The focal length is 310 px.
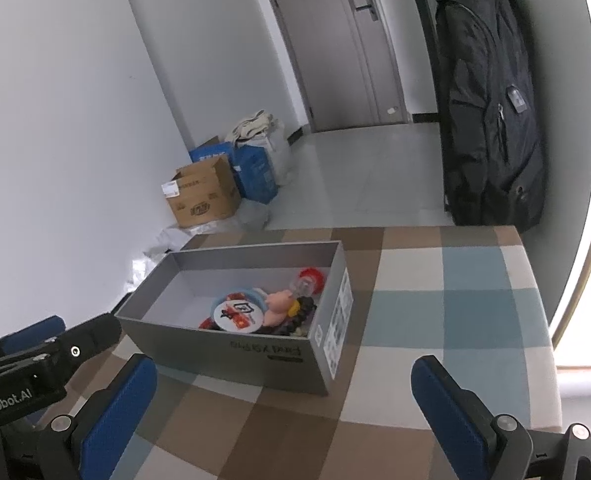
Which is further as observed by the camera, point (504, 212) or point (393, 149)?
point (393, 149)

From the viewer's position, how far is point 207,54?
1.472m

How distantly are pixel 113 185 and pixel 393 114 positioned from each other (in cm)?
205.6

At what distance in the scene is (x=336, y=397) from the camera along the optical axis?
183mm

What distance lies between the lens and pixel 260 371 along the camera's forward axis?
0.190 metres

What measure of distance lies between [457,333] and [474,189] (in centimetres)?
31.4

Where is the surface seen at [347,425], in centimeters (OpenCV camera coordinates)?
(3.4, 11.4, 16.3)

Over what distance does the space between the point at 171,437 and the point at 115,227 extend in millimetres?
1049

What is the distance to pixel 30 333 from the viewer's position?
147mm

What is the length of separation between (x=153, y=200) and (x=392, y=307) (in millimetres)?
1185

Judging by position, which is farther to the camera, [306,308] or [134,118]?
[134,118]

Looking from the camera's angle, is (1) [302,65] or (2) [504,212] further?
(1) [302,65]

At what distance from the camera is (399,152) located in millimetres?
1714

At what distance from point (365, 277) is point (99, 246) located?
103.5cm

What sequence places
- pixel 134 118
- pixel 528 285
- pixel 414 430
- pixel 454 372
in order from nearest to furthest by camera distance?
pixel 414 430 → pixel 454 372 → pixel 528 285 → pixel 134 118

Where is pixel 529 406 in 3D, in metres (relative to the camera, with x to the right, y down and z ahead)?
(0.148, 0.097, 0.126)

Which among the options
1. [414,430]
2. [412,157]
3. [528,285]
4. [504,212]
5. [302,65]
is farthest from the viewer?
[302,65]

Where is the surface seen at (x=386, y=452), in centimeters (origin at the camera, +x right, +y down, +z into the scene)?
(5.4, 12.1, 14.0)

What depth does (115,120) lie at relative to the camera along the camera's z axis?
0.988 m

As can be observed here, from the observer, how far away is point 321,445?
15.5cm

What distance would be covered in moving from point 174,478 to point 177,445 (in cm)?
2.7

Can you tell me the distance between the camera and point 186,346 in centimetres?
20.3

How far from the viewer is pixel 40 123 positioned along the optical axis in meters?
0.711
